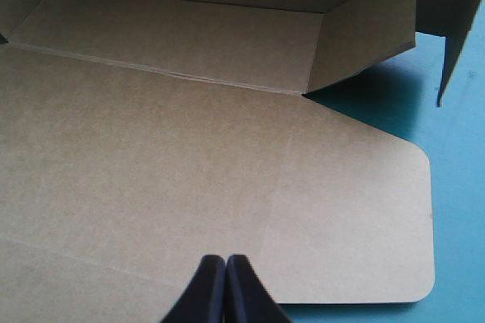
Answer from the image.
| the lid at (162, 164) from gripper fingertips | 179 mm. |
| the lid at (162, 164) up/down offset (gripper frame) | 21 mm down. |
